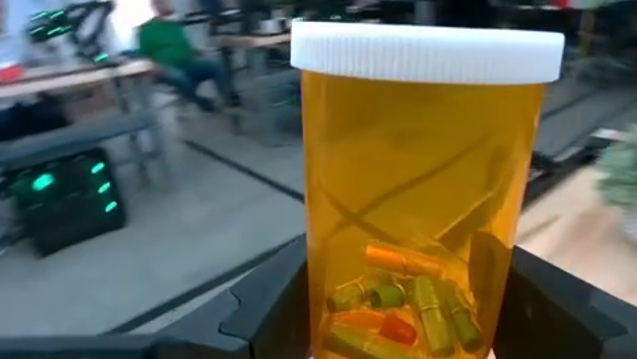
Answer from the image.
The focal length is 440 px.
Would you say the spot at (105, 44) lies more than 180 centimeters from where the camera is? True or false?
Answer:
true
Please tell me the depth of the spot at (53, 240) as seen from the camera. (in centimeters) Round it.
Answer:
261 centimeters
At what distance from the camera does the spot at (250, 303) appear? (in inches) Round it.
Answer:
3 inches
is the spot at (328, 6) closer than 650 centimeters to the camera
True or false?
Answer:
true
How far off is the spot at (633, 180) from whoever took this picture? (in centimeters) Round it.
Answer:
44 centimeters
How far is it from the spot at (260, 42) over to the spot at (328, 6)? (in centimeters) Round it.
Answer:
88 centimeters
